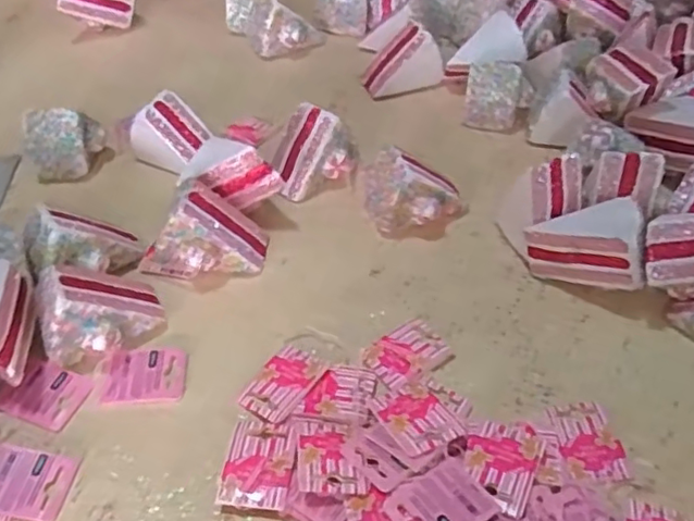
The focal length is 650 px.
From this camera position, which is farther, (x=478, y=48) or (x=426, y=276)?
(x=478, y=48)

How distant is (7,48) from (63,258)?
19.54 inches

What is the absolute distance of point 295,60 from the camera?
2.821 feet

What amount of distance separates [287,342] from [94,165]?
12.57 inches

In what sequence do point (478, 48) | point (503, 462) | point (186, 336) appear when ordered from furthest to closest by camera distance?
1. point (478, 48)
2. point (186, 336)
3. point (503, 462)

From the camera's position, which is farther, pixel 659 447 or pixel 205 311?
pixel 205 311

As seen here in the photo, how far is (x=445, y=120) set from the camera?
74.7cm

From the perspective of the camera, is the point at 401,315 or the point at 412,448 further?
the point at 401,315

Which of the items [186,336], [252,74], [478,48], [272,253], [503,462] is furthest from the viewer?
[252,74]

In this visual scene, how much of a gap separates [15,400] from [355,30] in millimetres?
631

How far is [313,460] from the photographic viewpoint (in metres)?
0.428

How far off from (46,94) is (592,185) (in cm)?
64.8

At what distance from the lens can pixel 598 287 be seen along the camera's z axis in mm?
542

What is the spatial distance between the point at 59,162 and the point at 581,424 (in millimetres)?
540

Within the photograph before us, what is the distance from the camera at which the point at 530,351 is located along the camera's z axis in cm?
51.5

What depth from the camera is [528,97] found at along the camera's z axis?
2.381 ft

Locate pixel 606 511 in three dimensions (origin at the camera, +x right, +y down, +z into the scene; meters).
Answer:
(0.167, 0.162, 0.415)

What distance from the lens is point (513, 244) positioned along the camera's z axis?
0.597 metres

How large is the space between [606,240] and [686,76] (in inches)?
12.05

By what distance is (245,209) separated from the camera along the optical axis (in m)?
0.605

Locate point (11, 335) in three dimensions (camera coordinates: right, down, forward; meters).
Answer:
(-0.240, 0.054, 0.467)

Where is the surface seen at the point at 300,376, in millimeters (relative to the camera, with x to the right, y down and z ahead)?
(-35, 87, 486)

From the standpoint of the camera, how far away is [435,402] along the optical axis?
466mm
